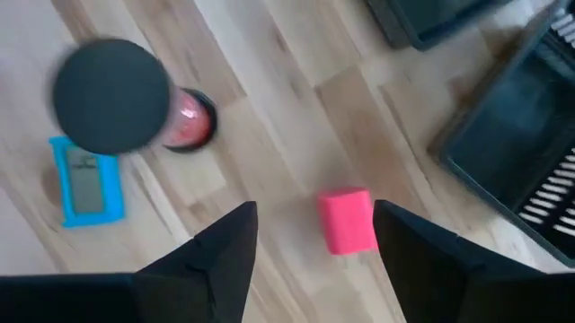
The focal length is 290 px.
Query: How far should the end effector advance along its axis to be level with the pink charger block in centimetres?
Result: around 6.8 cm
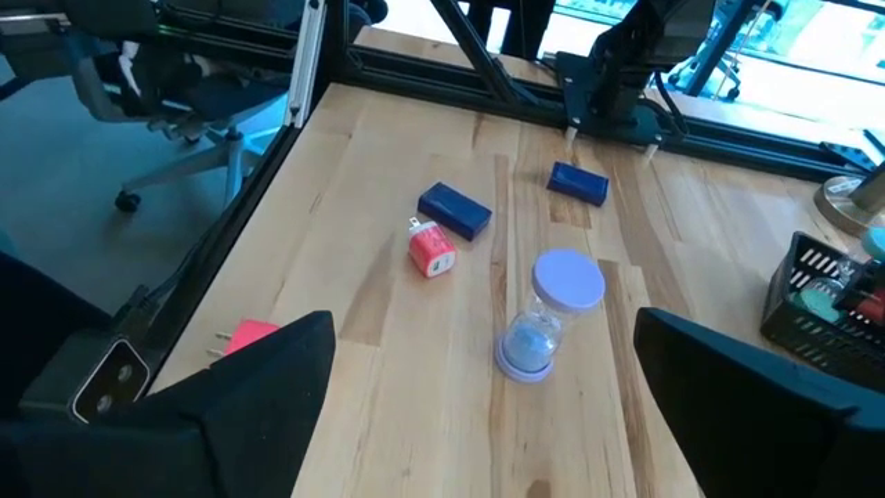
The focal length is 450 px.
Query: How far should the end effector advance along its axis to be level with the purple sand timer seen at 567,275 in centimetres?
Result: around 15.1 cm
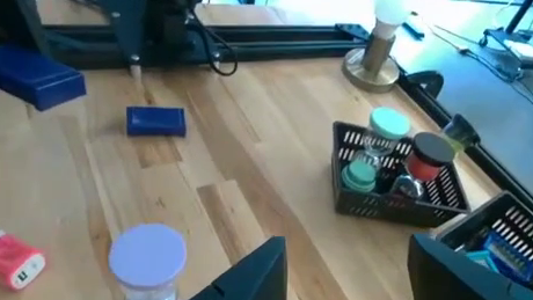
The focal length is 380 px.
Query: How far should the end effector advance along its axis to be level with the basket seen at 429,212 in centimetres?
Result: around 28.3 cm
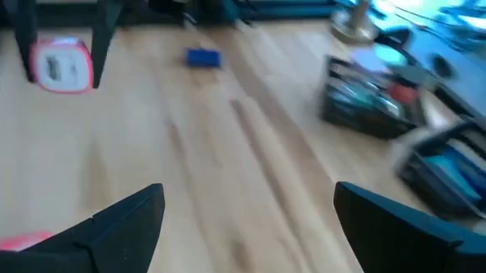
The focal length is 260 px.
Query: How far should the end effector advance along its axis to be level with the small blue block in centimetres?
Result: around 37.0 cm
